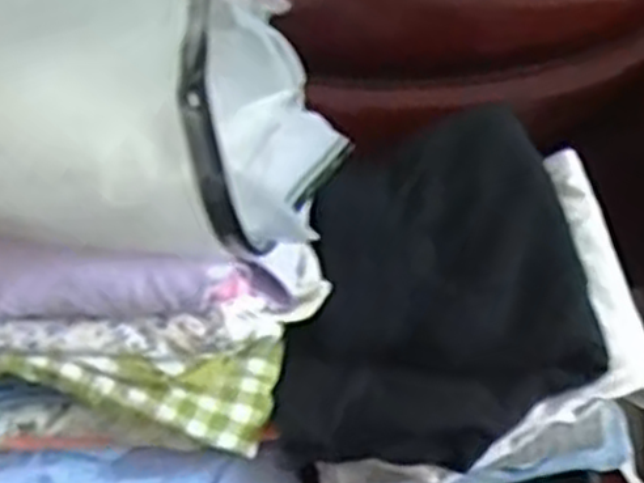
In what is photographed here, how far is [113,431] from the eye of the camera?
0.525 meters

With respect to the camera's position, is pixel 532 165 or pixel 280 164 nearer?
pixel 280 164

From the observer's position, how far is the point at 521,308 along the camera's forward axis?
517mm

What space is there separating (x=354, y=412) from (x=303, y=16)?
0.644 m

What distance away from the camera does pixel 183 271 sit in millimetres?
460

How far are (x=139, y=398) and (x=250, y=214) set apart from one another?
11.6cm

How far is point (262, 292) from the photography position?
516 mm

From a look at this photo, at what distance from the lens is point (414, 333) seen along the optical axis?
0.524 meters

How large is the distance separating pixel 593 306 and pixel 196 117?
237mm

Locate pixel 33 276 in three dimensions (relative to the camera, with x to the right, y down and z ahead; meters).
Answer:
(-0.127, 0.015, 0.459)

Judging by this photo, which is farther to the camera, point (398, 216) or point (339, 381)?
point (398, 216)

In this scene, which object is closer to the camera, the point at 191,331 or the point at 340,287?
the point at 191,331

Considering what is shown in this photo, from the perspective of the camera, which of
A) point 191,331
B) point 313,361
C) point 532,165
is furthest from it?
point 532,165

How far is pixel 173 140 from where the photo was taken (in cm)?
42.2

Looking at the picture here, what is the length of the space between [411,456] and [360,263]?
0.373 feet

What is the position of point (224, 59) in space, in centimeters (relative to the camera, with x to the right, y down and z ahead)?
(-5.5, -10.4, 57.6)

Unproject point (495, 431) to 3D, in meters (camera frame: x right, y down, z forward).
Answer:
(0.086, 0.094, 0.488)

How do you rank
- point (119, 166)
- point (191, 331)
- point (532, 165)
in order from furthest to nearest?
point (532, 165), point (191, 331), point (119, 166)

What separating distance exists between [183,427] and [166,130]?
0.505 feet

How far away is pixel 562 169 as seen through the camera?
60.4 centimetres

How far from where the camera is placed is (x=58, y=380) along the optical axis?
491 millimetres

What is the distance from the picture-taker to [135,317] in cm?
47.4

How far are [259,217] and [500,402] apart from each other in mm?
152
